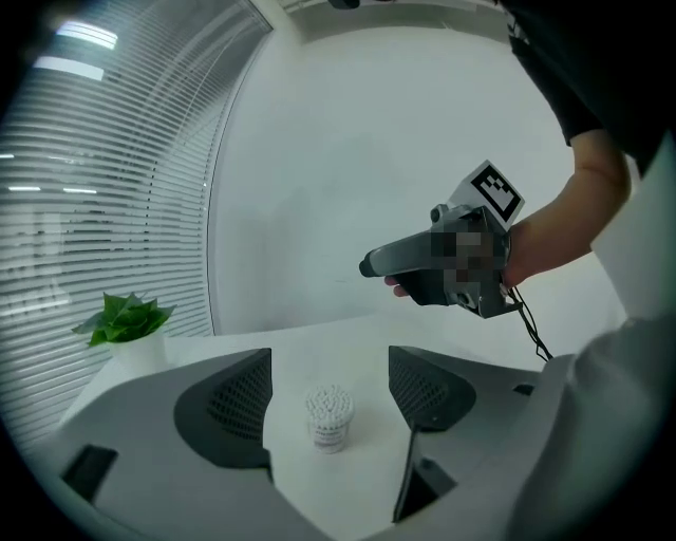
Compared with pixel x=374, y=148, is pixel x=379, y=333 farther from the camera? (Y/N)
N

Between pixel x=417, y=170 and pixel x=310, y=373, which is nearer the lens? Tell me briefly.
That would be pixel x=310, y=373.

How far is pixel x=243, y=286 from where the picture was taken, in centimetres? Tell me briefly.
I'd say 61.8 cm.

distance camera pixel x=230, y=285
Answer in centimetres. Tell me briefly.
Somewhere near 56.1 cm.

